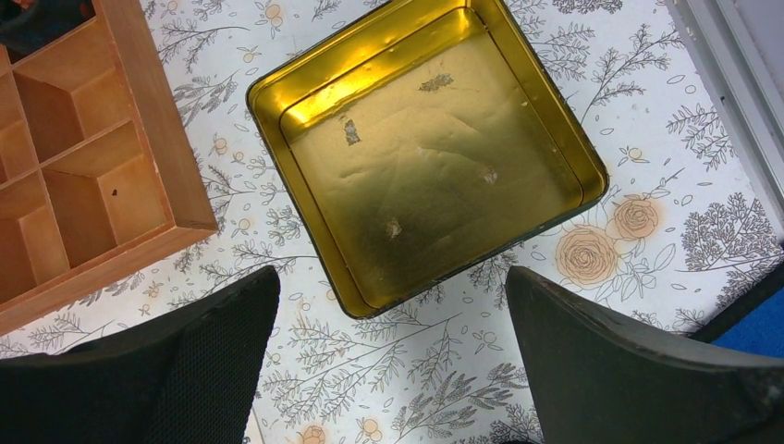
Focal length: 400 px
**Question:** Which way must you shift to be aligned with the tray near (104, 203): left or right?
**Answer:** left

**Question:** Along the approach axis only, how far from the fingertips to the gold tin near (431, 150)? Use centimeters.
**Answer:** ~14.3 centimeters

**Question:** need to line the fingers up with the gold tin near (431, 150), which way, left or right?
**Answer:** right

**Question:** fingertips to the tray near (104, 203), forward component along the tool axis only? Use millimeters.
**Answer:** ~142 millimeters

